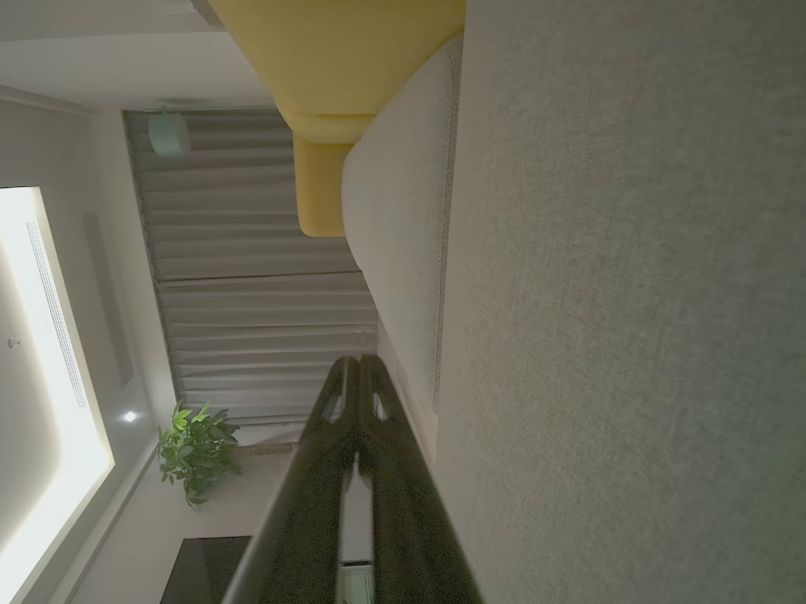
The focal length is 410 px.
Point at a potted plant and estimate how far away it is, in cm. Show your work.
Location: (197, 448)
Edges: (161, 479), (228, 421)
Size in the image = sqrt((228 - 161)^2 + (479 - 421)^2) = 89 px
Physical size ≈ 72.2 cm
Depth = focal length * physical size / size in the image = 410 * 72.2 / 89 = 332.6 cm
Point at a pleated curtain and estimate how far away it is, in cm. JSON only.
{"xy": [253, 278], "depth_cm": 388.9}
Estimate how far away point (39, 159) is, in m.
2.717
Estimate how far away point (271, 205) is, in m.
3.677
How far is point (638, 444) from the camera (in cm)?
14.9
